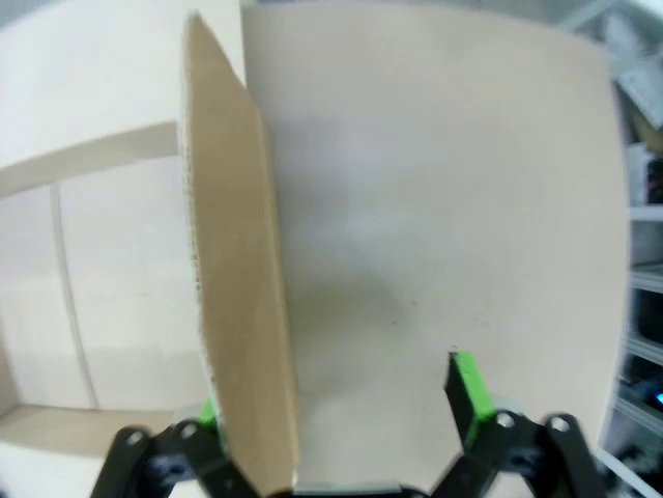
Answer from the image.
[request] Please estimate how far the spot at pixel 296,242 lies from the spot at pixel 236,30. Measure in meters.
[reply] They're about 0.181 m apart.
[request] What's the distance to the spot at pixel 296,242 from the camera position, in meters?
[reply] 0.325 m, roughly.
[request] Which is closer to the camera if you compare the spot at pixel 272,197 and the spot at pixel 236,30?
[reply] Looks like the spot at pixel 236,30.
